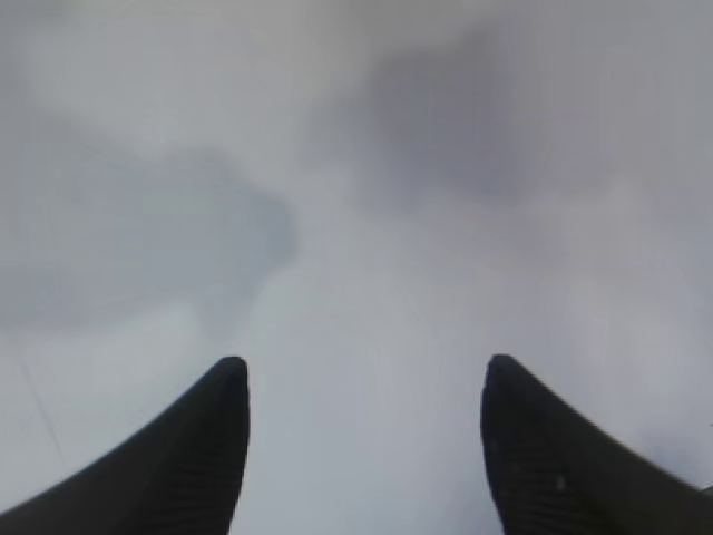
Input: In the actual world, the point at x=369, y=268 is how far from the point at x=680, y=288? In centimeters, please. Number only.
Output: 14.6
Input: Check: the point at x=206, y=163 nearer than 50 cm to camera? (yes/no)
Output: yes
Input: Depth estimate for the point at x=617, y=35, please. In centimeters, please. Number only.
Output: 23.6
Input: distance from camera to the point at x=518, y=85? In centimeters, please. Number only.
Output: 22.9
Input: the depth at the point at x=369, y=268? In centimeters, please. Number only.
Output: 22.4
